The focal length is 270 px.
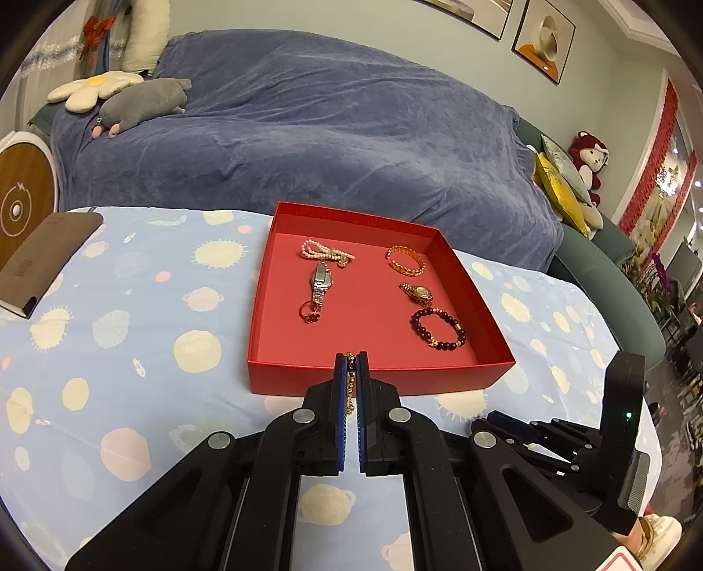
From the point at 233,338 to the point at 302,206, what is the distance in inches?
7.77

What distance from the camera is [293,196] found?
75.8cm

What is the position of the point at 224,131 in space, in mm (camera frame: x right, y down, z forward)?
(-418, -530, 696)

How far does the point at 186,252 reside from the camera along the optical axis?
288 mm

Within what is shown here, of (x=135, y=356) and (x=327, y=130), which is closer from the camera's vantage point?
(x=135, y=356)

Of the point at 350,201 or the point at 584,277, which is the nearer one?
the point at 350,201

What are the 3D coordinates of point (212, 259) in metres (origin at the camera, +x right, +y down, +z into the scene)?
(-0.167, -0.043, 0.293)

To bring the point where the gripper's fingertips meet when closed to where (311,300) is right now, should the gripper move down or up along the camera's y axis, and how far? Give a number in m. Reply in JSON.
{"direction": "up", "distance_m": 0.029}

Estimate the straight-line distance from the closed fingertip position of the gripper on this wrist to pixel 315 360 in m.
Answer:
0.115

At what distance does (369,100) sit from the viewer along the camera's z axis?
961 millimetres

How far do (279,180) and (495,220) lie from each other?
2.547ft

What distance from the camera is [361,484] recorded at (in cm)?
16.6

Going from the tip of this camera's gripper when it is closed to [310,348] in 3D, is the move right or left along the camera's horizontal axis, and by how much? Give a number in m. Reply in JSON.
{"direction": "left", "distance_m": 0.039}

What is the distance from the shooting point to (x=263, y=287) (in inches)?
10.15

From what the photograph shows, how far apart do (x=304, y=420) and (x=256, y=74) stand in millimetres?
1350

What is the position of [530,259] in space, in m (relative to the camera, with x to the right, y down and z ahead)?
(0.776, -0.155, 1.004)

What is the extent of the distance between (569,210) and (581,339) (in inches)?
43.51

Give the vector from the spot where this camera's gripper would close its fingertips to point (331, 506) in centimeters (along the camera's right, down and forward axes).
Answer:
(-1.5, 11.3, 1.8)

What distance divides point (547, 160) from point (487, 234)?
90.3cm

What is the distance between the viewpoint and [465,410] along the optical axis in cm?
23.5

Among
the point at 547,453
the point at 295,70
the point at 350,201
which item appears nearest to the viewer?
the point at 547,453

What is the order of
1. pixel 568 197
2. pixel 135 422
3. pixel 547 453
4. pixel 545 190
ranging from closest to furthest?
pixel 135 422
pixel 547 453
pixel 568 197
pixel 545 190

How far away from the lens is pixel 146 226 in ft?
0.975

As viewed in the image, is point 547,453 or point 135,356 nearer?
point 135,356

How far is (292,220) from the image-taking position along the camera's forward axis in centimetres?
35.2

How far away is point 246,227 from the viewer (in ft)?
1.174
